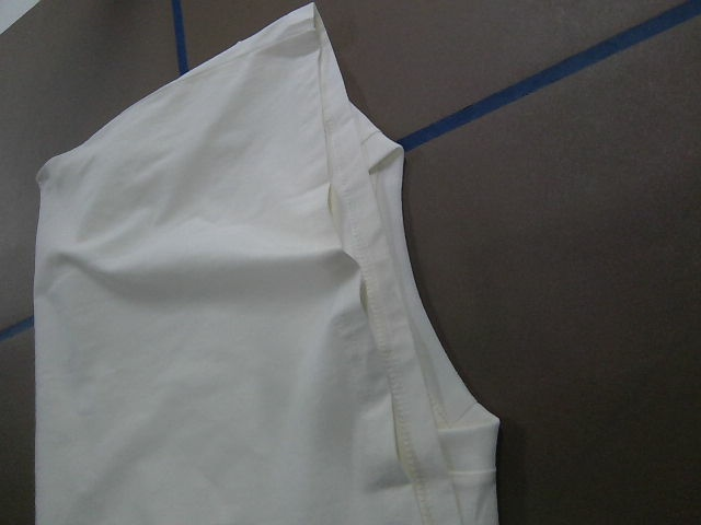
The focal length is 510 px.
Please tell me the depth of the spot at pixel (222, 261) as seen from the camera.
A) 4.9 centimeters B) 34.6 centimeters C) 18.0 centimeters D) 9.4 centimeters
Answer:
B)
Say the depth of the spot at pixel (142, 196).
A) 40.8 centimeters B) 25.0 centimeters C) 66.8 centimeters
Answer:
A)
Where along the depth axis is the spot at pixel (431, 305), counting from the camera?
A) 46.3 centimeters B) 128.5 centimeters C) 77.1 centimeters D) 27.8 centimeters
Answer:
D)
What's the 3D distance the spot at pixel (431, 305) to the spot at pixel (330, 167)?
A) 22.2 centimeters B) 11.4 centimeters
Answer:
B)
